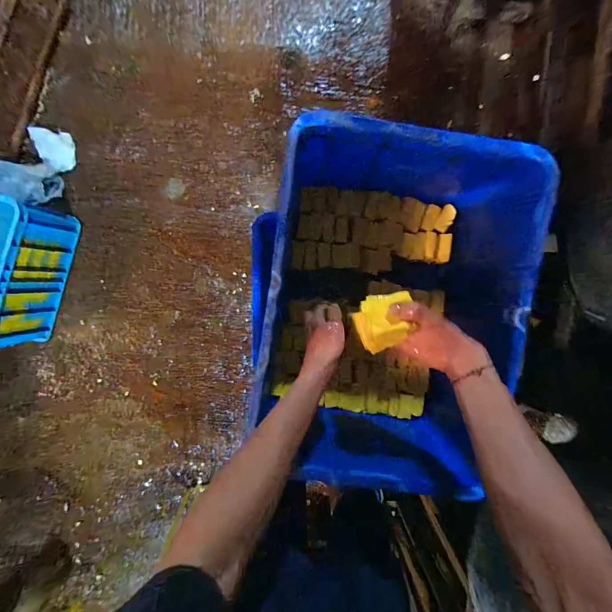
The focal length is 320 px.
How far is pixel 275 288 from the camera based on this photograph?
1.362 feet

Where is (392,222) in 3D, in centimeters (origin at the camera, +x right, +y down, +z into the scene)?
(16.5, -15.9, 60.5)

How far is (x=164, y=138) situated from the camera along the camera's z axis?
1133 millimetres

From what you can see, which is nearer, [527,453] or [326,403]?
[527,453]

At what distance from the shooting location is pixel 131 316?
3.870ft

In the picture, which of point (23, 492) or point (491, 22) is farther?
point (23, 492)

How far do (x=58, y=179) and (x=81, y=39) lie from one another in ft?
1.535

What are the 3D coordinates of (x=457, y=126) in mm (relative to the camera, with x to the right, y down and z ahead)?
(605, -715, 1267)

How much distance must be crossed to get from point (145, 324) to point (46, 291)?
326 millimetres

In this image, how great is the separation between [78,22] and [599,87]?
4.880 feet

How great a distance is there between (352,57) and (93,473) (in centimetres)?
179.5

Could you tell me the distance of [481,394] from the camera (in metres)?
0.348

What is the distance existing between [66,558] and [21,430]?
1.822ft

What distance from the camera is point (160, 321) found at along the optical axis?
1178 mm

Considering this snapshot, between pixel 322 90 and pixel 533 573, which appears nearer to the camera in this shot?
pixel 533 573

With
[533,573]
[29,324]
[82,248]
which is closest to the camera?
[533,573]

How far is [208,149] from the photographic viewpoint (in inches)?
44.47

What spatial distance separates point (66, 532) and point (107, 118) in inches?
60.99

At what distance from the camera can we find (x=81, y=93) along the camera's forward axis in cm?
110.7

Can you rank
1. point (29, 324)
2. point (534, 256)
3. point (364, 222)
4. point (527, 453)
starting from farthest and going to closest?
point (29, 324) → point (364, 222) → point (534, 256) → point (527, 453)

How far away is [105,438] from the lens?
119.0 centimetres

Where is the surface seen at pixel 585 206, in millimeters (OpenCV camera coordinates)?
(507, -181, 574)

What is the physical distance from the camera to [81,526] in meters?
1.216
